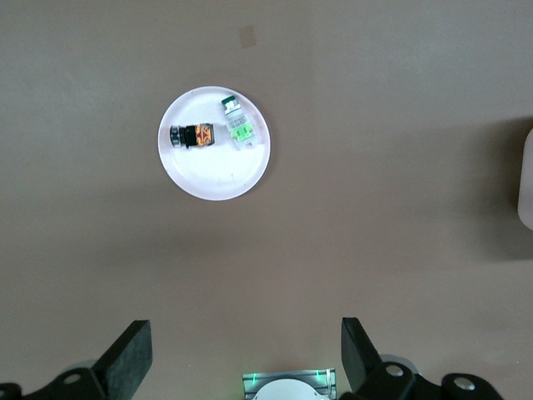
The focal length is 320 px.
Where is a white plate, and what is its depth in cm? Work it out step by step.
Pixel: (219, 171)
Edges: (214, 87), (214, 199)
Size in the image = 199 - 87 = 112 px
True size ≈ 18.5 cm
Distance = focal length · true size / size in the image = 320 · 18.5 / 112 = 52.9 cm
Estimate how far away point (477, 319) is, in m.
0.625
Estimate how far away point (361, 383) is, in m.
0.115
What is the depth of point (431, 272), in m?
0.601
